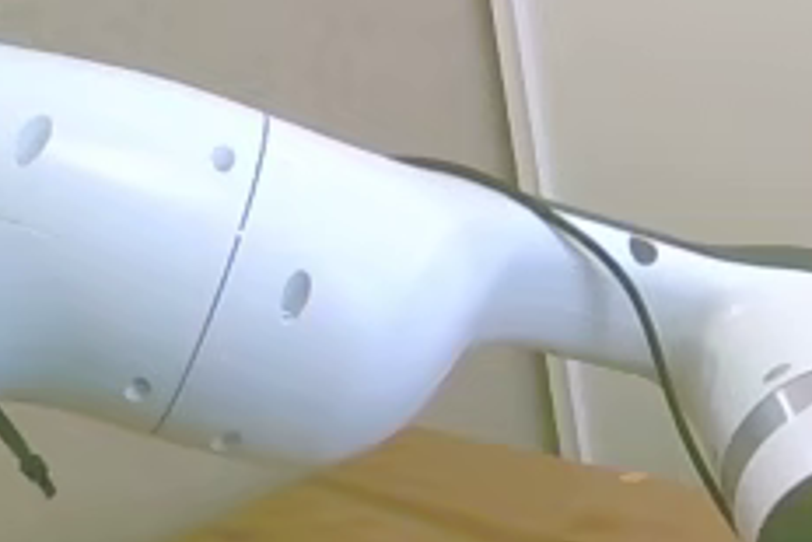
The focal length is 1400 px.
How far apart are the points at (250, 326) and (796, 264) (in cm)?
27.6
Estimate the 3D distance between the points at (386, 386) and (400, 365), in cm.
0.8
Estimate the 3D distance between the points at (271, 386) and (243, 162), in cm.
6.6
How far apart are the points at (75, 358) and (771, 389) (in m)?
0.26
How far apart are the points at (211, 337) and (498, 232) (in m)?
0.12
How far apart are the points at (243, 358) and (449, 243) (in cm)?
7.5
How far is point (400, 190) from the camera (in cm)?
43.9
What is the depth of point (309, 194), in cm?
41.1
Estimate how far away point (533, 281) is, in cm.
54.4
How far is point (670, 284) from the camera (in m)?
0.58
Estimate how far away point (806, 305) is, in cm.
57.6
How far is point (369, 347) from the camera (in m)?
0.42
